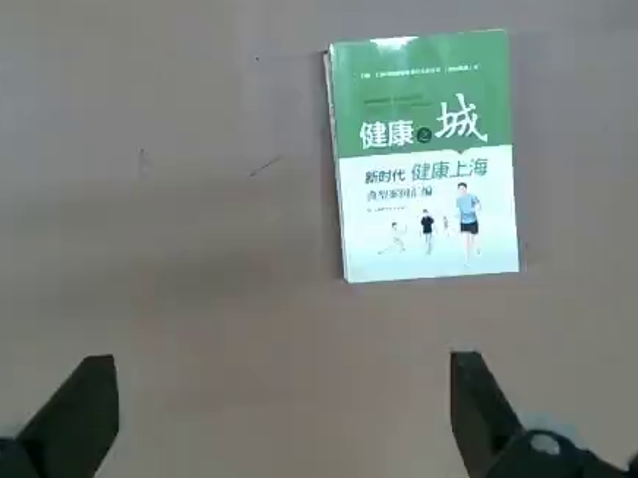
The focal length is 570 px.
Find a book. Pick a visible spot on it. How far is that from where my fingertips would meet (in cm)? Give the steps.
Where the fingertips would meet: pixel (288, 355), depth ≈ 15.6 cm
Book: pixel (420, 104), depth ≈ 55.4 cm
Ahead = object depth - fingertip depth = 55.4 - 15.6 = 39.8 cm
Right of the fingertips ≈ 10.7 cm
Down from the fingertips ≈ -10.6 cm
Total distance = sqrt(ahead^2 + right^2 + down^2) = sqrt(39.8^2 + 10.7^2 + (-10.6)^2) = 42.6 cm
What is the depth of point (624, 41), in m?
0.592
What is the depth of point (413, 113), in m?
0.555
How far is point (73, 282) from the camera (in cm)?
61.2
